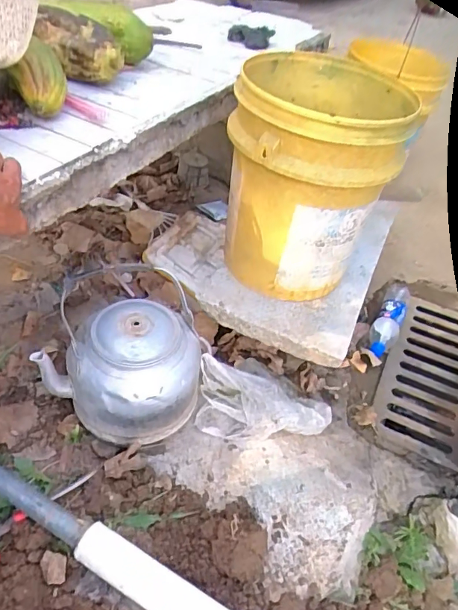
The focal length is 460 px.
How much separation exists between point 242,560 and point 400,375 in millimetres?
635

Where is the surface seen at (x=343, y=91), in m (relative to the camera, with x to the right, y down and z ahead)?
(0.232, -0.433, 0.938)

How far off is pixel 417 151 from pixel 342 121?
1.157 m

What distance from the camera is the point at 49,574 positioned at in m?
0.627

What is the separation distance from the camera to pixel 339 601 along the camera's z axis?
0.726 meters

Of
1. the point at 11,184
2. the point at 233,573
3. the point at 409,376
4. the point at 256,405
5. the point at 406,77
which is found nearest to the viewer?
the point at 11,184

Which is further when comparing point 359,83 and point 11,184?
point 359,83

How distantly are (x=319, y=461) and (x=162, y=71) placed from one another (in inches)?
33.44

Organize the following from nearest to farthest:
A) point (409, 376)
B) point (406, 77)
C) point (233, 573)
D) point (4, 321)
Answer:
point (233, 573) → point (4, 321) → point (409, 376) → point (406, 77)

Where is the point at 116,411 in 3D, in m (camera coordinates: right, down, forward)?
(-0.170, 0.161, 0.703)

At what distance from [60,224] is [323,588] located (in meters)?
0.978

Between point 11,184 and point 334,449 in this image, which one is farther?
point 334,449

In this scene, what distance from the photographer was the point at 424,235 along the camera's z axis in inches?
66.93

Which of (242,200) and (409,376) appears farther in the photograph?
(409,376)

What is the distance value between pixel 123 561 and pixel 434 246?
1.512 meters

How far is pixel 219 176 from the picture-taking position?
151.6cm

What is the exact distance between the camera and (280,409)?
0.853 meters

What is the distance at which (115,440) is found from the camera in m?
0.754

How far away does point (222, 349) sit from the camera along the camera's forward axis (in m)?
1.040

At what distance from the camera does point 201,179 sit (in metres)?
1.501

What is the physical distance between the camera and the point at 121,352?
0.693 metres

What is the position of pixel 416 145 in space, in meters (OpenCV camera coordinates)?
(0.659, -0.559, 1.626)

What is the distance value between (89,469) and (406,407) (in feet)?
2.289
